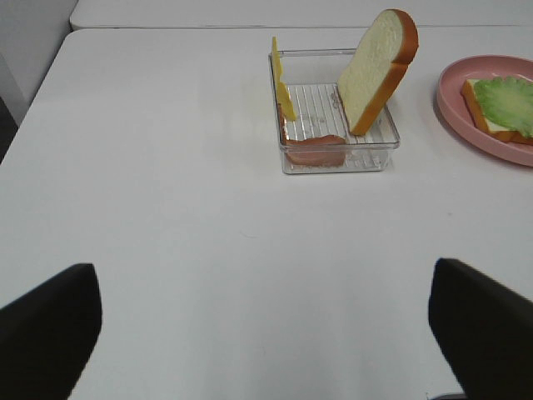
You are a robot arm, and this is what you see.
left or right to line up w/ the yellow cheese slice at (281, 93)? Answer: right
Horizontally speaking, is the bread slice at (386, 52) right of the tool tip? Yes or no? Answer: Yes
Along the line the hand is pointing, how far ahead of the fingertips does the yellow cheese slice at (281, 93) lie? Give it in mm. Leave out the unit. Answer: 426
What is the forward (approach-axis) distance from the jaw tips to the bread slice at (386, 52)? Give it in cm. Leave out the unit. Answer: 38.2
